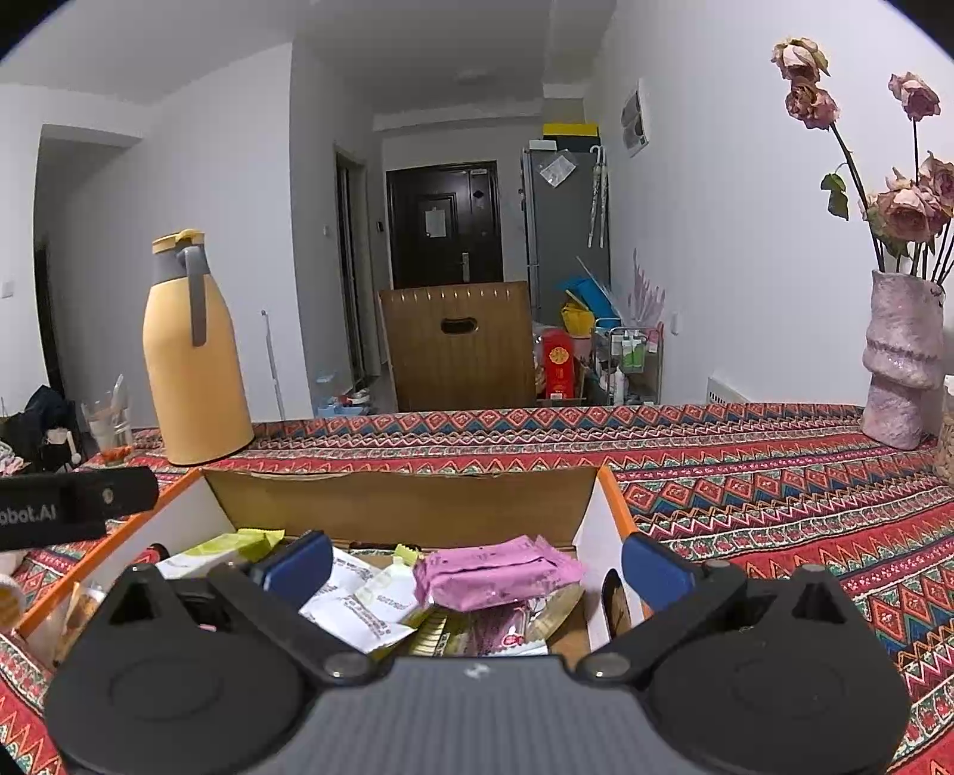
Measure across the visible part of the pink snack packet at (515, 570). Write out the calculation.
True size ≈ 8.9 cm
Opposite edges: (416, 588), (575, 560)
Size in pixels = √((575 − 416)² + (588 − 560)²) = 161 px
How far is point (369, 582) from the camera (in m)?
0.260
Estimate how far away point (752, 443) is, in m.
0.466
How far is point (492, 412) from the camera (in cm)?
58.8
